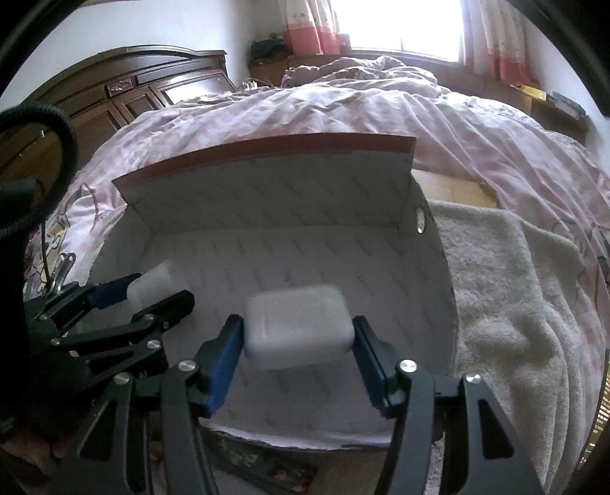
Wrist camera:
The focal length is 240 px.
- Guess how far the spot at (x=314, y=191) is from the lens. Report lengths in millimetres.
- It's about 170 mm away.
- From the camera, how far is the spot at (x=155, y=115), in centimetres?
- I'd estimate 52 cm.
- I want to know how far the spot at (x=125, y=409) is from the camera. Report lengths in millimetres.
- The depth is 47 mm.
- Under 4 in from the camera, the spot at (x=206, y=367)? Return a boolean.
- true
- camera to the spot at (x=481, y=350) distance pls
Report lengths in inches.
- Around 5 in.
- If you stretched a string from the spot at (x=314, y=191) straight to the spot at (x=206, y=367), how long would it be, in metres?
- I'd say 0.14 m.
